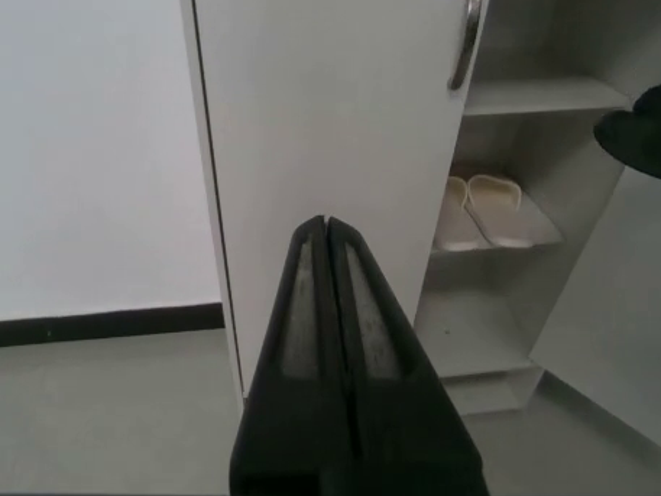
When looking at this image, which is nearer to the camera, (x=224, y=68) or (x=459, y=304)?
(x=224, y=68)

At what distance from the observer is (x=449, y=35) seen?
0.382 meters

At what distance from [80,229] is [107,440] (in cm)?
34.2

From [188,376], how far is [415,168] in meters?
0.583

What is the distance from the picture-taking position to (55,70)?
0.575m

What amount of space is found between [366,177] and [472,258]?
0.498 m

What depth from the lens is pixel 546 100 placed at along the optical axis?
533mm

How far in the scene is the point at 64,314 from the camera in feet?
2.683

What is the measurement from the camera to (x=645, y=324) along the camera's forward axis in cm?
59.3

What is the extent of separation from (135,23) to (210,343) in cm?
55.3

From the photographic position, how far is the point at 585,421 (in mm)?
823

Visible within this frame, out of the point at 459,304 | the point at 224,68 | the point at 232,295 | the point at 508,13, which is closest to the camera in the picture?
the point at 224,68

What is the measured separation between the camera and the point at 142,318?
2.789 ft

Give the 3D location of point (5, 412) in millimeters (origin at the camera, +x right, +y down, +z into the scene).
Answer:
(-549, 279, 748)

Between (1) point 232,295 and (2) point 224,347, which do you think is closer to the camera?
(1) point 232,295

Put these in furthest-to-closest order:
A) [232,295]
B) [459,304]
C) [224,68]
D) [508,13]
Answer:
[459,304]
[508,13]
[232,295]
[224,68]

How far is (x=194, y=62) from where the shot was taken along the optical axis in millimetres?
346

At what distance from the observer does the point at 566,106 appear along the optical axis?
532 mm

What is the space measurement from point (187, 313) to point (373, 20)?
0.650 m

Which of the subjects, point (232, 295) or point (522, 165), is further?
point (522, 165)

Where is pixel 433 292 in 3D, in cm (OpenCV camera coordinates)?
(17.2, 7.7, 83.2)

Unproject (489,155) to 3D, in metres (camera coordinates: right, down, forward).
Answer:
(0.251, -0.148, 0.785)

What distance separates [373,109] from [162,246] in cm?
49.3
